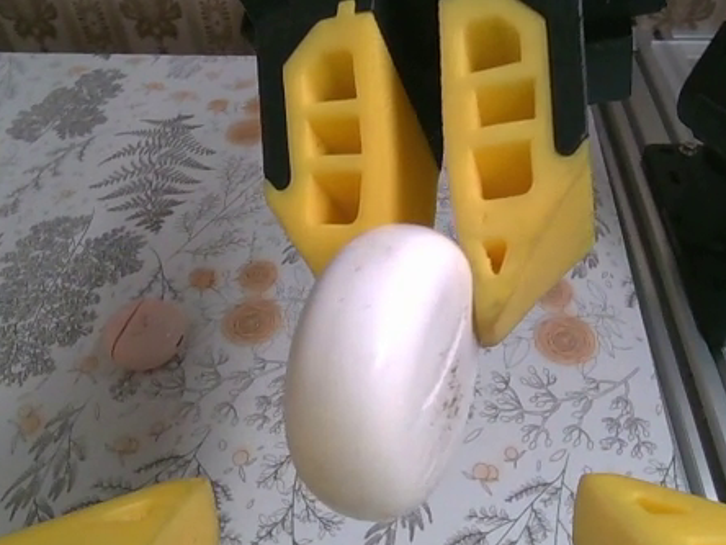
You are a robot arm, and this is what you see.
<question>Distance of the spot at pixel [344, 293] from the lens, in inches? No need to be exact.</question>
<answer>4 in</answer>
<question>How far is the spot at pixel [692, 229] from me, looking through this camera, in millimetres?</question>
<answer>438 mm</answer>
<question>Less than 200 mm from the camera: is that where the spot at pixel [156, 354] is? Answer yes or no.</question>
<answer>no</answer>
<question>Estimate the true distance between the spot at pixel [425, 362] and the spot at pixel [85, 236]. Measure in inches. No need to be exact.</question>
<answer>18 in</answer>
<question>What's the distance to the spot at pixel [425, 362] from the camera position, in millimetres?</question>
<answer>94 mm</answer>
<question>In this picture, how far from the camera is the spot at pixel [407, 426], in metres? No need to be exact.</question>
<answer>0.09 m</answer>
